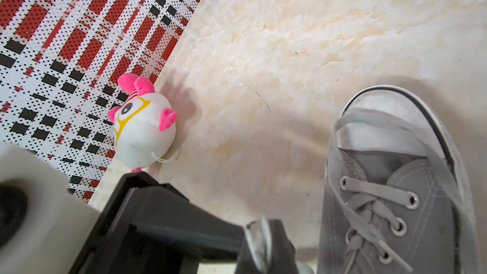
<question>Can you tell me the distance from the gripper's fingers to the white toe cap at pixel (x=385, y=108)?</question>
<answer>4.7in</answer>
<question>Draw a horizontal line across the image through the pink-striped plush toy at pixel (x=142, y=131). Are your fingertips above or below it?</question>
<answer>below</answer>
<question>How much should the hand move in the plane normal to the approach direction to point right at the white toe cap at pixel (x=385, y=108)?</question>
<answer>3.4in to the right and 0.9in up</answer>
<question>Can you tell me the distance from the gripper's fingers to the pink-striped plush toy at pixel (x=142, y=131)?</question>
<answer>12.0in</answer>
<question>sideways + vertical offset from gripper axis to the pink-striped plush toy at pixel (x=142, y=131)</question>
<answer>7.5in to the left and 3.3in down</answer>
